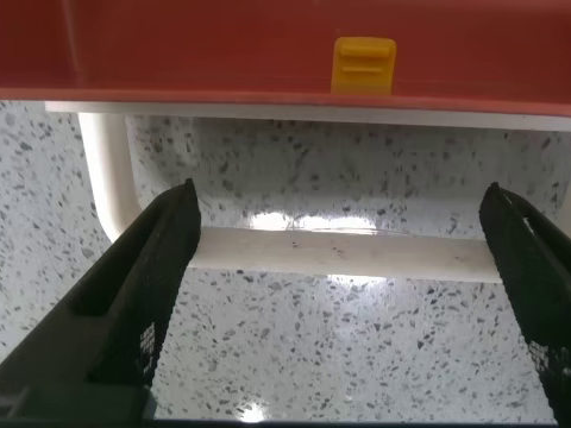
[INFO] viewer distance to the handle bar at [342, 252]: 4.9 in
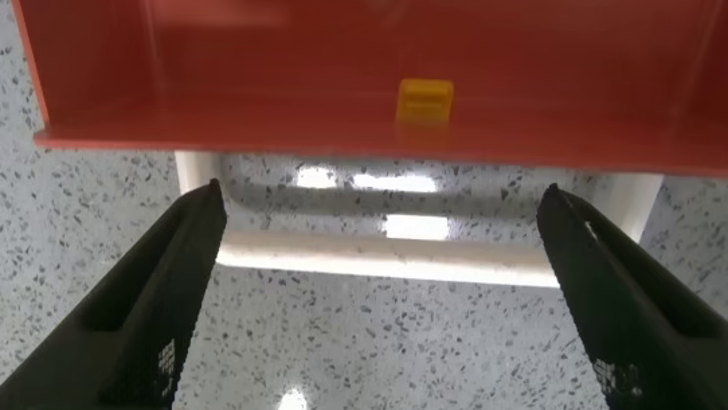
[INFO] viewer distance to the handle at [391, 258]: 5.8 in
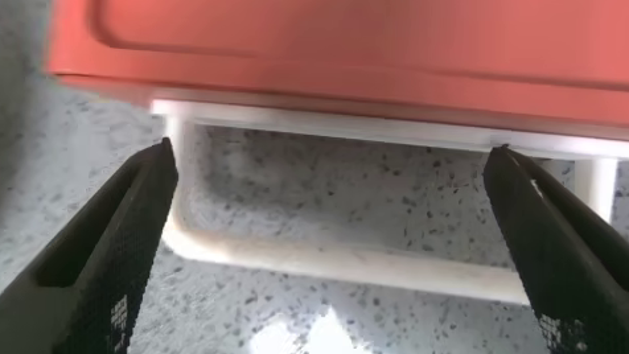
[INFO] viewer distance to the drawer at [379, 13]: 4.4 in
